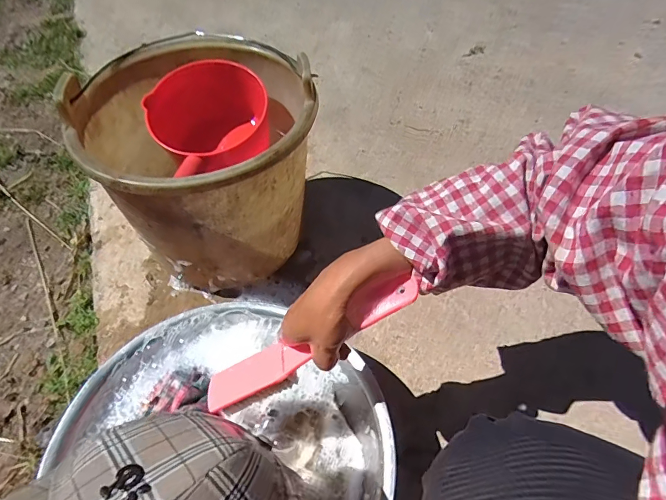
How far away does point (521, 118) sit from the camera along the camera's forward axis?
3.275 ft

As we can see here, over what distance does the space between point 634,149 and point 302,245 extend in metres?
0.556

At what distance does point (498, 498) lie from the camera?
0.718 feet

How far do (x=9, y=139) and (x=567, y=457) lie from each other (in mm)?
1270

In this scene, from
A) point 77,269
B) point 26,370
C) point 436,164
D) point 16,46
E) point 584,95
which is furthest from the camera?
point 16,46

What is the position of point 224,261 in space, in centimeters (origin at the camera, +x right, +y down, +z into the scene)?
(-16.1, 1.8, 62.1)

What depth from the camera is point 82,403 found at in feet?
1.615

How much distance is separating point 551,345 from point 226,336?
48.8cm

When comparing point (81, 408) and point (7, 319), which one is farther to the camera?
point (7, 319)

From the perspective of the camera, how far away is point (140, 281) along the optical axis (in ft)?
2.362

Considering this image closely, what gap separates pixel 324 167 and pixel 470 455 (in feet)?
2.448

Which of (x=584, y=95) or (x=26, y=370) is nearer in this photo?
(x=26, y=370)

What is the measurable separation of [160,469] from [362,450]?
0.289m

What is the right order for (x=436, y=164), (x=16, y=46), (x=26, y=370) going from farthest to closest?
(x=16, y=46), (x=436, y=164), (x=26, y=370)

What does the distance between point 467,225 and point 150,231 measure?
43.1 cm

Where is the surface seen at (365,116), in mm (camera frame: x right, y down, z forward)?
(81, -328, 1029)

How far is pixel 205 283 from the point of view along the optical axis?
67.8cm

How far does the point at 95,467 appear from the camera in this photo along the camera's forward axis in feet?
0.895

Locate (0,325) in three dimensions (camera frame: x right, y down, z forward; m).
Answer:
(-0.558, 0.127, 0.703)

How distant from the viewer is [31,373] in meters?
0.651

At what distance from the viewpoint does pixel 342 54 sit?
122.5cm

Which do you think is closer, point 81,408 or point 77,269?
point 81,408

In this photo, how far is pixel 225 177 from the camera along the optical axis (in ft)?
1.552
